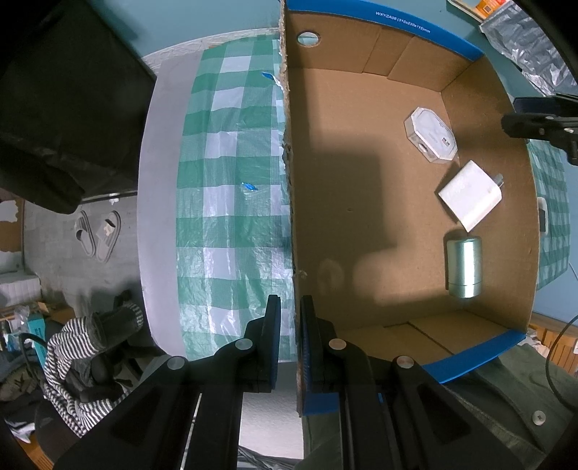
nearer of the surface at [192, 92] and the surface at [124, 110]: surface at [192, 92]
more distant of the surface at [112, 210] / the surface at [448, 250]: surface at [112, 210]
estimated 3D distance, the surface at [192, 92] to the surface at [124, 110] (centimeters): 56
the surface at [313, 118] z distance from camera (centimeters): 20
point-to-point distance the surface at [313, 118]–the surface at [448, 250] (centimeters): 21
